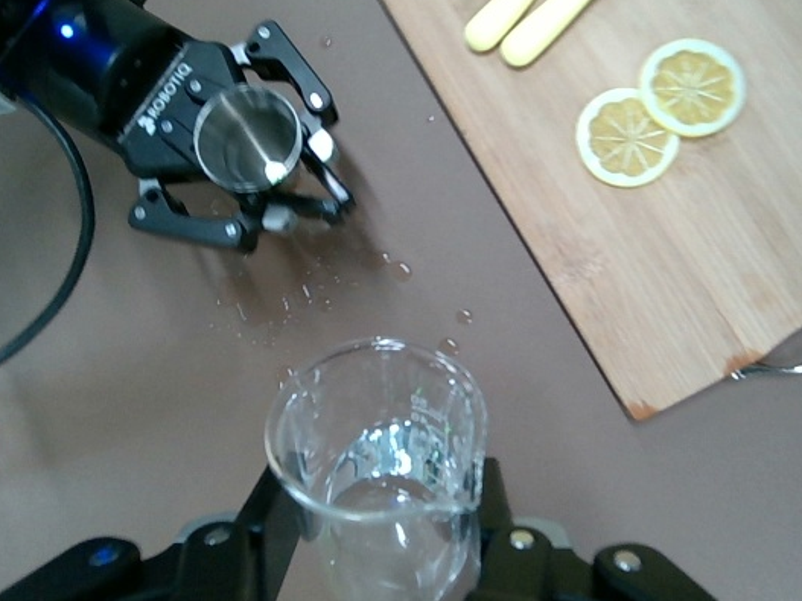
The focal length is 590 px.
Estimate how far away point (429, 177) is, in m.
0.386
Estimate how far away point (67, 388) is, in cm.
42.6
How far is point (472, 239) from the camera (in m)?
0.379
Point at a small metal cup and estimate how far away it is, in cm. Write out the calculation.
Position in the image: (248, 128)
Edges: (194, 138), (302, 138)
Size in the image = 302 - 194 = 108 px
Actual size ≈ 4.4 cm
Distance = focal length · actual size / size in the image = 590 · 4.4 / 108 = 24.0 cm
